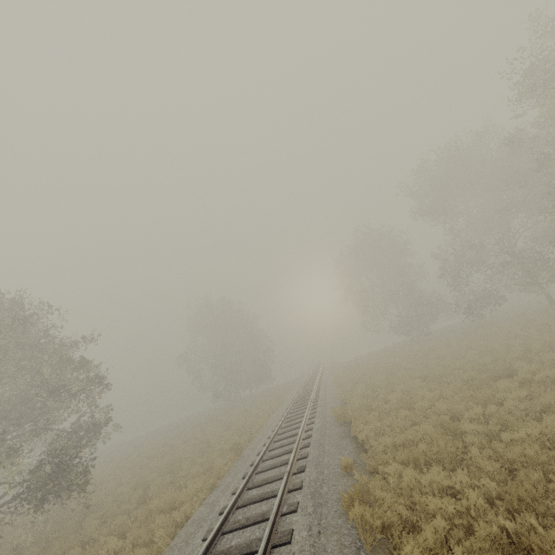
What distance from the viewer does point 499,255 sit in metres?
24.2

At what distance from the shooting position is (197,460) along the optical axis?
623 inches

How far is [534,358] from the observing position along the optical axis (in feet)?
42.0

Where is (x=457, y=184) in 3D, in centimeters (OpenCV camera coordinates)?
(1730, -896, 2667)

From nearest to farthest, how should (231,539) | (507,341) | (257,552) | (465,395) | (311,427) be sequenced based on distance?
1. (257,552)
2. (231,539)
3. (465,395)
4. (311,427)
5. (507,341)

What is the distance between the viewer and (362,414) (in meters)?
13.3

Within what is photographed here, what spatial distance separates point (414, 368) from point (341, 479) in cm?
1452

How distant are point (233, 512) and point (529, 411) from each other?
29.7 feet

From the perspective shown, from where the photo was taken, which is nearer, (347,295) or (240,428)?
(240,428)

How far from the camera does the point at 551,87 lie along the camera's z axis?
14414 millimetres

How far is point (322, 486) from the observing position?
7688mm

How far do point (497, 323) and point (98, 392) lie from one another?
111 feet

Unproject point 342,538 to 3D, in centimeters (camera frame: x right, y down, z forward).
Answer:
(127, 511, 544)

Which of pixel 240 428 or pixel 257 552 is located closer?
pixel 257 552

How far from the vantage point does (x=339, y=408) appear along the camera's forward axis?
13.0m

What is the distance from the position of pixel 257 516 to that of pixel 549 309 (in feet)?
88.7

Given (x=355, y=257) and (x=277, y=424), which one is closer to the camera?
(x=277, y=424)

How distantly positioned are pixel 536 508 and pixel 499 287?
89.2ft

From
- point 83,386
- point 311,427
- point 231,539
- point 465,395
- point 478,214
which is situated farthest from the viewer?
point 478,214

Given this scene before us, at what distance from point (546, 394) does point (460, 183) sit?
24045 mm

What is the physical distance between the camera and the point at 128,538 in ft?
29.7

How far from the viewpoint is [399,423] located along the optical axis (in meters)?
10.3
